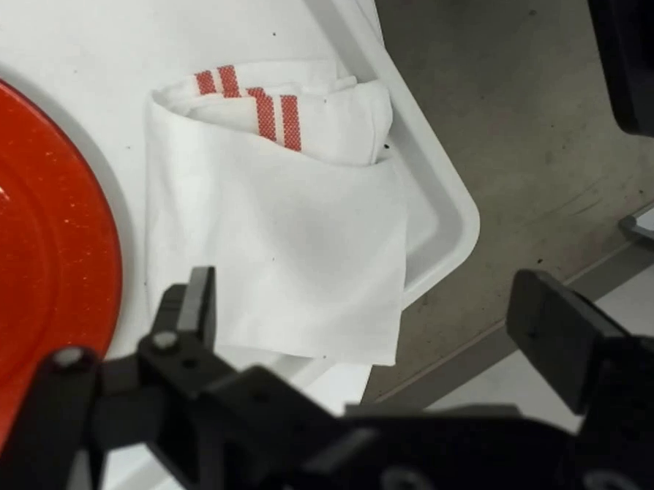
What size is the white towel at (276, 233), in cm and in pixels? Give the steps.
Real span ~ 18.6 cm
Edges: (276, 62), (276, 351)
Span in the image = 351 - 62 = 289 px
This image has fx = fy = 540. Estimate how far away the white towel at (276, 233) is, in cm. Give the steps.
Depth = focal length * real span / span in the image = 540 * 18.6 / 289 = 34.8 cm
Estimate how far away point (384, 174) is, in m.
0.34
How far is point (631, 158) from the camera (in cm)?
134.4
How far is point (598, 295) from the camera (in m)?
1.31
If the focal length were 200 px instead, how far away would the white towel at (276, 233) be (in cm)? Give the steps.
Depth = focal length * real span / span in the image = 200 * 18.6 / 289 = 12.9 cm
